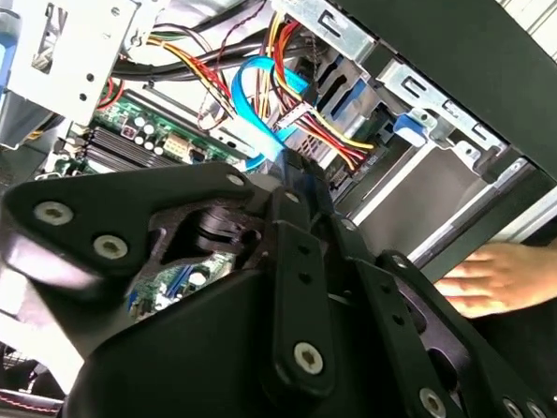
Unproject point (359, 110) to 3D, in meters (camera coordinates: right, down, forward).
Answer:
(0.044, -0.054, 0.201)

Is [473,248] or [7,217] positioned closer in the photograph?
[7,217]

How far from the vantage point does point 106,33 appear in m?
0.145

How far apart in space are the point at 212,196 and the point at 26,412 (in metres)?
0.333

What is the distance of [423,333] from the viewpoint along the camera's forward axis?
10.7 centimetres

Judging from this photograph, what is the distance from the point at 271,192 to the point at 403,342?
6.4cm

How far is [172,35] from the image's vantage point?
27.3 centimetres

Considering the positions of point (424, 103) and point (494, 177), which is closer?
point (424, 103)

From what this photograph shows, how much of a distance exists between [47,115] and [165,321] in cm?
19.7

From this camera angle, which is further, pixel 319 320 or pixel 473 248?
pixel 473 248

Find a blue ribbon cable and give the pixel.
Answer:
(241,95)

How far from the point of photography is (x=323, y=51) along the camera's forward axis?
0.869 feet

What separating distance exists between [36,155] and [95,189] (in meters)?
0.314

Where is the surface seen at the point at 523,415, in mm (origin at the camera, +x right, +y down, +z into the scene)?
(53, 44, 80)

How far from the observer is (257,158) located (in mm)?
296

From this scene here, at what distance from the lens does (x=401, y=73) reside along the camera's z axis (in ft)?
0.521

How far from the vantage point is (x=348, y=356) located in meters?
0.079

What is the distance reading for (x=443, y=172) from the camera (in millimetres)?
259
